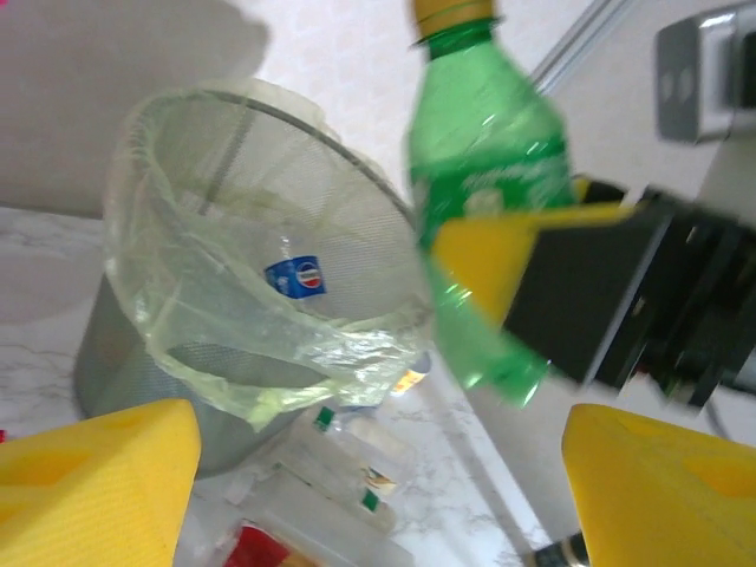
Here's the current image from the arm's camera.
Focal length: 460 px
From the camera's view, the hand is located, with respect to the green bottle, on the left.
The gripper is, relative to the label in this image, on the left.
